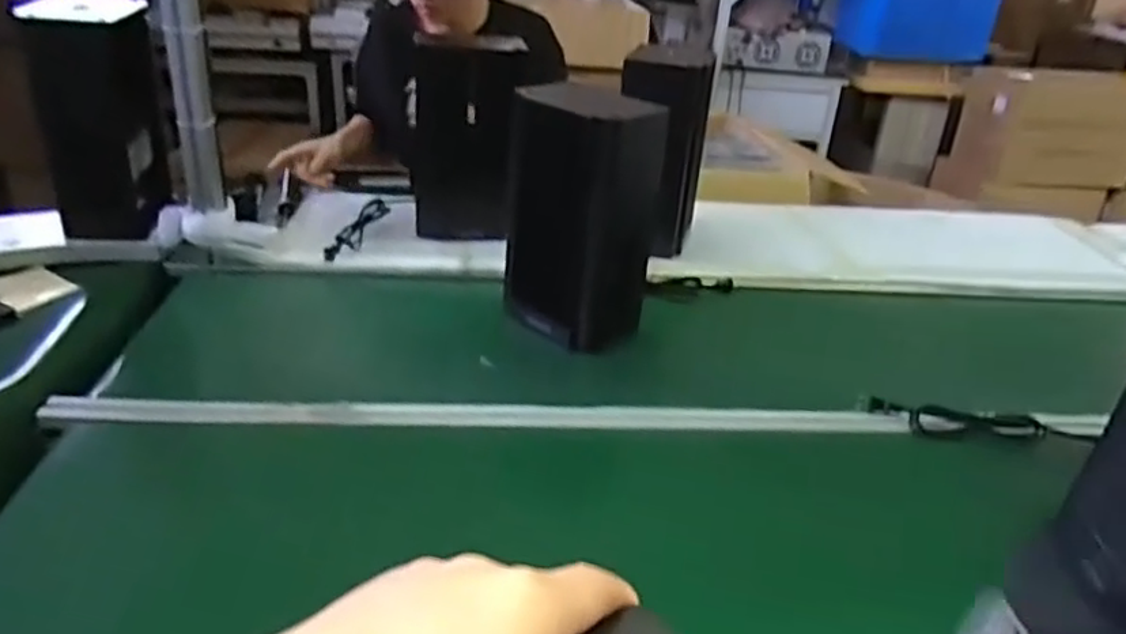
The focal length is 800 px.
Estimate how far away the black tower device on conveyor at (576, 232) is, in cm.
118.6
